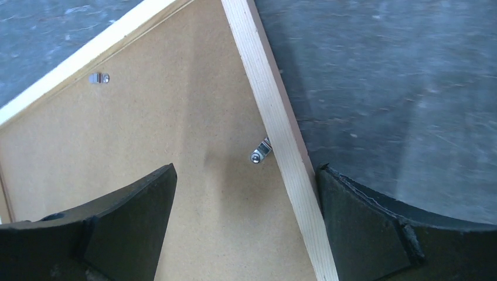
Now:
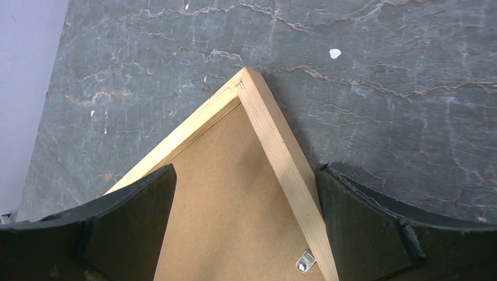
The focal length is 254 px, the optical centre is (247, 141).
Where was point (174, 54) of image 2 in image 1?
[33, 29]
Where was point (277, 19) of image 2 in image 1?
out of view
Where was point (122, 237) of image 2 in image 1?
on the gripper
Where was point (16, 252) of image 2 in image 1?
on the gripper
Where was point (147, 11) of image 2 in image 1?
out of view
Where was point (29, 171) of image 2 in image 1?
out of view
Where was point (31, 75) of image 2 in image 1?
out of view
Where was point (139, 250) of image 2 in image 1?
on the gripper
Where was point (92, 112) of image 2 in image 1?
out of view
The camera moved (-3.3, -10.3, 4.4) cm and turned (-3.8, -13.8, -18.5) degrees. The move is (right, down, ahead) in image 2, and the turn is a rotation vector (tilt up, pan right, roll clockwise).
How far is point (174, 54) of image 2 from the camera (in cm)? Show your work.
Match in image 1: (33, 29)
Lens distortion: small
With the camera's turn undone = (33, 29) rotated by (3.8, 13.8, 18.5) degrees = (157, -22)
Shift in y = -22 - 54 = -76 px
Pixels from centre = -22 - 141 = -163 px
Depth = (focal length · move down - pixels from centre · move ahead) / shift = (254 · (-10.3) - (-163) · 4.4) / (-76) = (-2616.2 - (-717.2)) / (-76) = -1899 / (-76) = 25.0 cm
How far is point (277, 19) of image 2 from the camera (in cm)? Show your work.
Match in image 1: out of view, so can't triangulate
Estimated depth ≈ 18.2 cm
